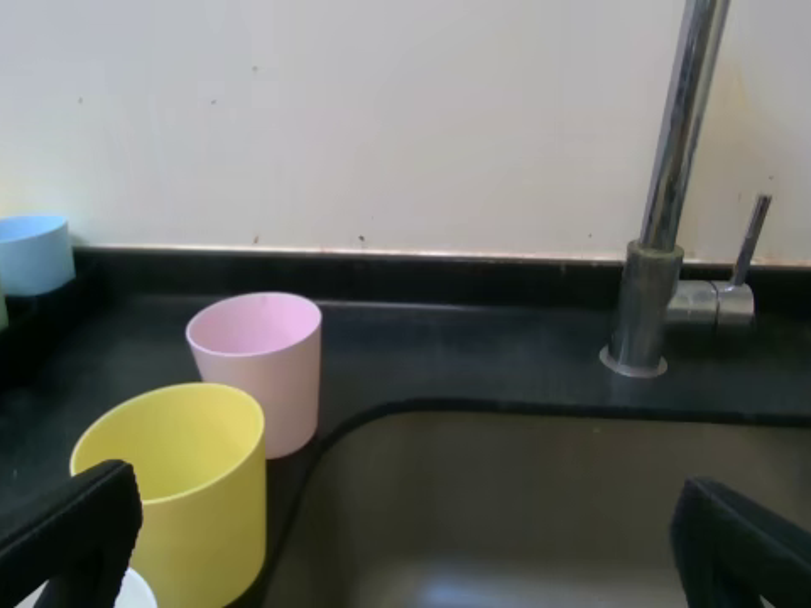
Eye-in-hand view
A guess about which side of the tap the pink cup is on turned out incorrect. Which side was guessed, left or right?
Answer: right
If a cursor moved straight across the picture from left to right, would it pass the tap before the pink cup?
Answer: no
